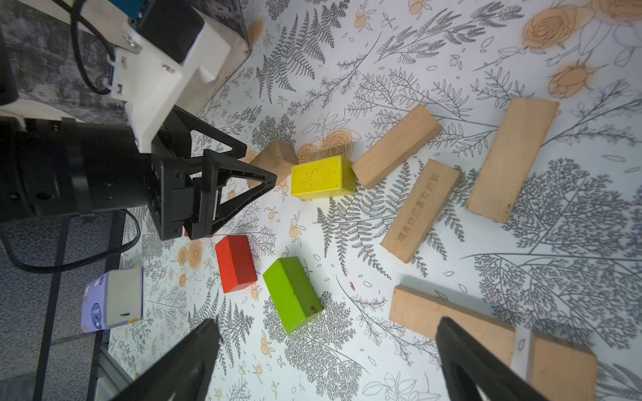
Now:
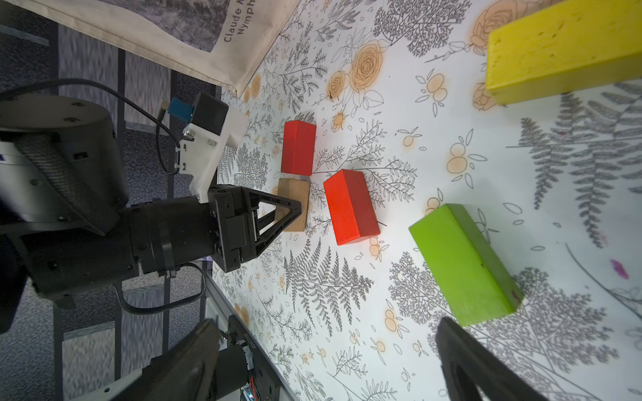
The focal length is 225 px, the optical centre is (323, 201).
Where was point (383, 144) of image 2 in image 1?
[258, 216]
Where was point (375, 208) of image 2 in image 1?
[254, 262]
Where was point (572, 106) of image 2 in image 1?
[333, 204]
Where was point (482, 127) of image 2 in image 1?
[303, 210]
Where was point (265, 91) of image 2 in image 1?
hidden
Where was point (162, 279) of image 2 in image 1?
[32, 366]
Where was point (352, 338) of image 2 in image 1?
[240, 370]
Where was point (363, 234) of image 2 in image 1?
[241, 282]
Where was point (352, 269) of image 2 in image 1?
[240, 311]
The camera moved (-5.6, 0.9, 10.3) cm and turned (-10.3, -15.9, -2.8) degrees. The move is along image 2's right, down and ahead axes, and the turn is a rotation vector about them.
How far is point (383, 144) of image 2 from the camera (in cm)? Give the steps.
Match in image 1: (258, 216)
Lens distortion: small
With the camera's turn undone = (258, 216) rotated by (10.3, 15.9, 2.8) degrees = (322, 174)
Parallax in x = 322 − 383 = -61 px
Pixels from centre = 322 − 323 = -1 px
Depth = (focal length × move right − pixels from centre × move ahead) ÷ parallax = (225 × (-5.6) − (-1) × 10.3) ÷ (-61) = (-1260 − (-10.3)) ÷ (-61) = -1249.7 ÷ (-61) = 20.5 cm
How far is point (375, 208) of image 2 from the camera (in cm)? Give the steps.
Match in image 1: (254, 262)
Lens distortion: small
With the camera's turn undone = (254, 262) rotated by (10.3, 15.9, 2.8) degrees = (318, 217)
Parallax in x = 318 − 375 = -57 px
Pixels from centre = 318 − 323 = -5 px
Depth = (focal length × move right − pixels from centre × move ahead) ÷ parallax = (225 × (-5.6) − (-5) × 10.3) ÷ (-57) = (-1260 − (-51.5)) ÷ (-57) = -1208.5 ÷ (-57) = 21.2 cm
